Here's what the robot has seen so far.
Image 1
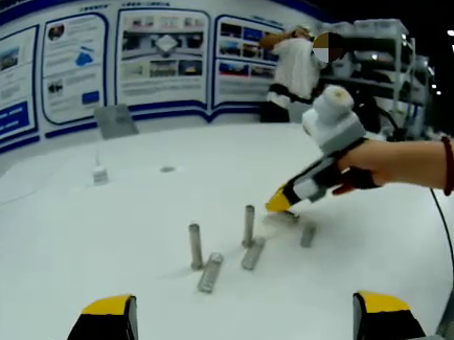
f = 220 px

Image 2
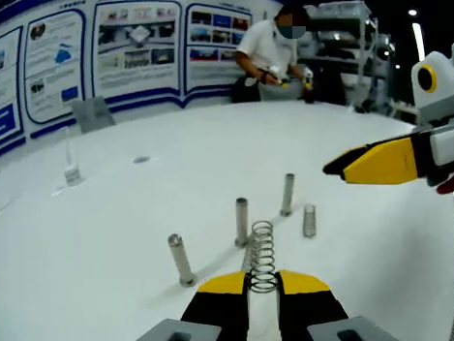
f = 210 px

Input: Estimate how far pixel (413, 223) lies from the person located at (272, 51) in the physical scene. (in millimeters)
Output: 1452 millimetres.
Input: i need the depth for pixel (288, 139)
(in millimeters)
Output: 570 millimetres.
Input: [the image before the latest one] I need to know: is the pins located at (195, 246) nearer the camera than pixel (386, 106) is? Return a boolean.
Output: True
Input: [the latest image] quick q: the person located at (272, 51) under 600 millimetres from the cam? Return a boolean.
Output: False
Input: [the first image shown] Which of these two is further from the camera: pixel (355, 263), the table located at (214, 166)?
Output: The table located at (214, 166).
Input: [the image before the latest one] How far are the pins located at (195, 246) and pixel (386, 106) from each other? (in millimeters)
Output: 3746 millimetres.
